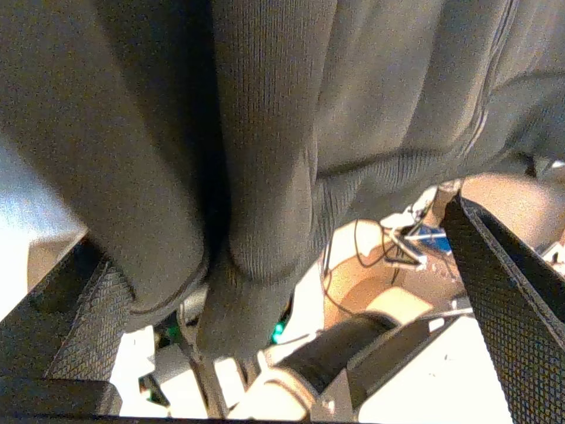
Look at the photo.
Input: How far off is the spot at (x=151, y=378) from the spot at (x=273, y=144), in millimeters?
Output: Roughly 677 millimeters in a straight line.
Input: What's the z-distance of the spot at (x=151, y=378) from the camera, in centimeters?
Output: Around 64.9 centimeters.
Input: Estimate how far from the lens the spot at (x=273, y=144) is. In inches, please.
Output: I'd estimate 3.4 inches.
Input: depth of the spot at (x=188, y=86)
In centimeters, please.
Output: 9.3 centimeters, roughly.
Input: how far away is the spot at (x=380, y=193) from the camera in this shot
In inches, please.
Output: It's 7.1 inches away.
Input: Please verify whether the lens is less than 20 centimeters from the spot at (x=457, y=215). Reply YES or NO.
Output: YES
